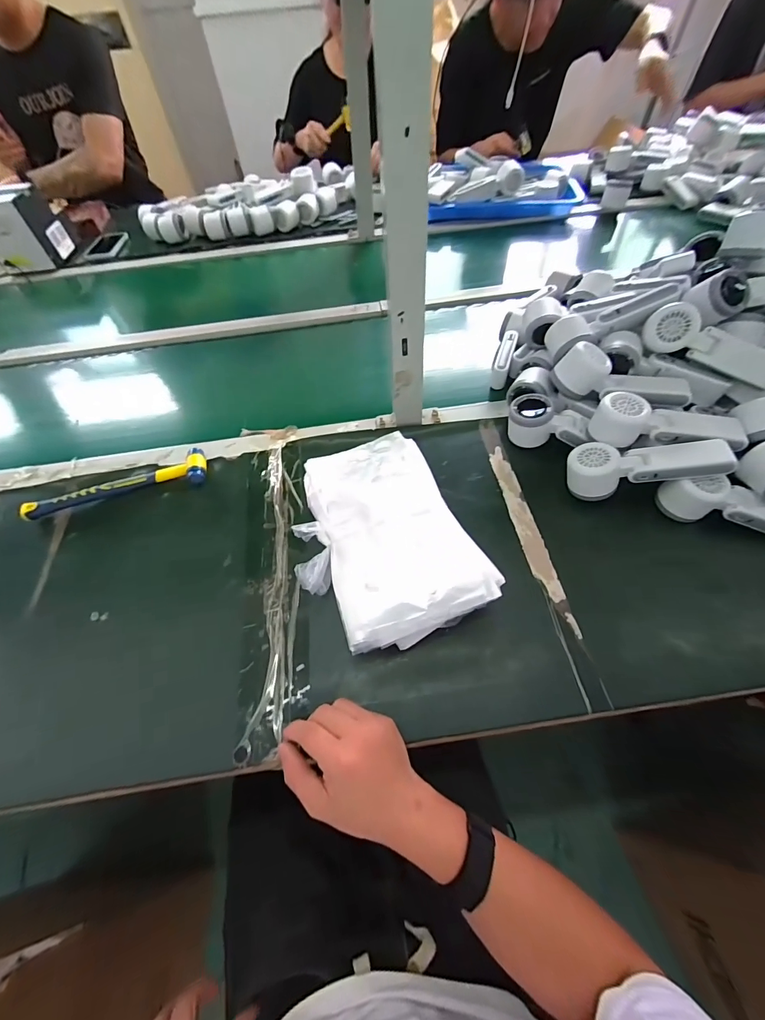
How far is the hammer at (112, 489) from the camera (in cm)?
55.1
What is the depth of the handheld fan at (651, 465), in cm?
47.3
